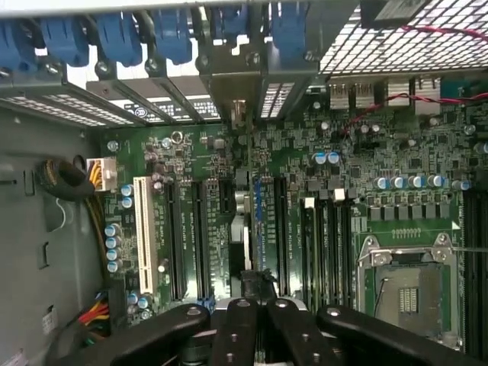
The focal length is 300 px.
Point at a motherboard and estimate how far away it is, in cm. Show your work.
Location: (328, 202)
Opposite edges: (105, 203), (464, 225)
Size in pixels = sqrt((464 - 105)^2 + (225 - 203)^2) = 360 px
Real size ≈ 27.7 cm
Depth = focal length * real size / size in pixels = 300 * 27.7 / 360 = 23.1 cm
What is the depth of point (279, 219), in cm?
22.8
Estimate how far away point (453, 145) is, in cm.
22.6
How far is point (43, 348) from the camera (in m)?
0.171
